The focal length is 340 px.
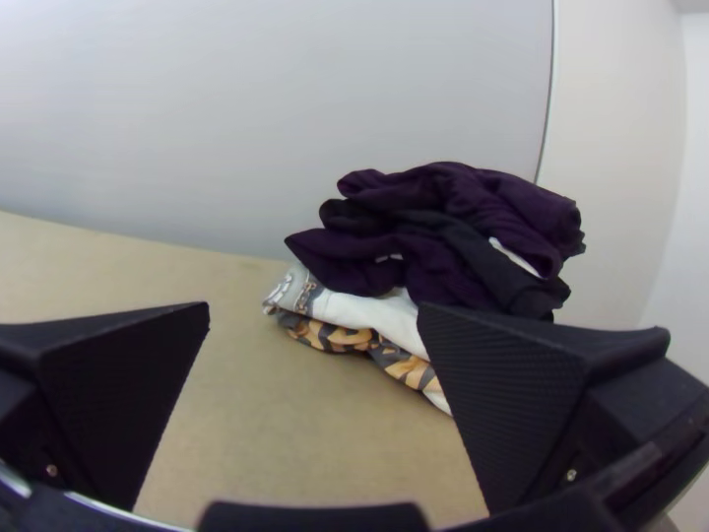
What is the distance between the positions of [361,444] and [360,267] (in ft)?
0.55

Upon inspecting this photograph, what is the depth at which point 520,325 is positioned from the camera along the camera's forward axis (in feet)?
0.23

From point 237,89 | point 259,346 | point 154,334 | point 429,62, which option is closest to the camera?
point 154,334

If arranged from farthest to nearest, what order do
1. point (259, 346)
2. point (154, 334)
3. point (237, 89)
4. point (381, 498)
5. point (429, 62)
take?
point (429, 62) > point (237, 89) > point (259, 346) > point (381, 498) > point (154, 334)

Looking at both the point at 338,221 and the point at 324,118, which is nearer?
the point at 338,221

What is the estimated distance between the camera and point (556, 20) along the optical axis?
545 millimetres

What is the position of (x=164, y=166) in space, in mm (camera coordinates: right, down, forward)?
(-335, -171, 514)

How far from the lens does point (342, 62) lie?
51.9cm

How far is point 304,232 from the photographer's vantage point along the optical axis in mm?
358

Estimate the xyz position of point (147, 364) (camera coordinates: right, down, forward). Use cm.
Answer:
(-4.7, 2.5, 6.6)

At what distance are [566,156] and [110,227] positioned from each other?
102.7 centimetres

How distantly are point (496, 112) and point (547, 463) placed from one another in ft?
2.36

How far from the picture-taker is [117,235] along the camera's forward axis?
0.49 meters

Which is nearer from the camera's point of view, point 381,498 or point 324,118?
point 381,498

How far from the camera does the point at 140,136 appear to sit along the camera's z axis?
483 mm

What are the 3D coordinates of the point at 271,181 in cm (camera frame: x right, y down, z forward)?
(-14.6, -14.7, 57.0)

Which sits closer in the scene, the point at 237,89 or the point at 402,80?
the point at 237,89

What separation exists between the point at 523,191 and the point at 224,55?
51.6 cm

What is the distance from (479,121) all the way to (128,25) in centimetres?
72.0

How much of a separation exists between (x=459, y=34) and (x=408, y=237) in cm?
51.4

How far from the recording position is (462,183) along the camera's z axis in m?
0.30

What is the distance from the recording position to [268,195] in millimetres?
576

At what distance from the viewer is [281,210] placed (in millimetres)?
590
